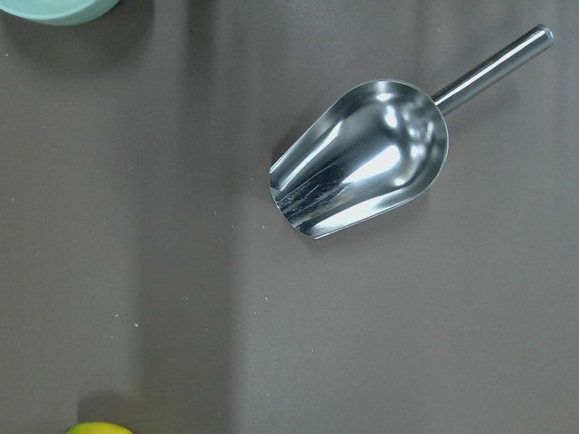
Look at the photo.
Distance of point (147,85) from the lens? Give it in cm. 36.1 cm
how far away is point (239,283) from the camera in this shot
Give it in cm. 36.7 cm
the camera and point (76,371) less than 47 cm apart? yes
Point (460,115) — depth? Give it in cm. 35.7 cm
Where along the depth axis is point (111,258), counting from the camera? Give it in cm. 36.8 cm
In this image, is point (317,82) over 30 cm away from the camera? yes
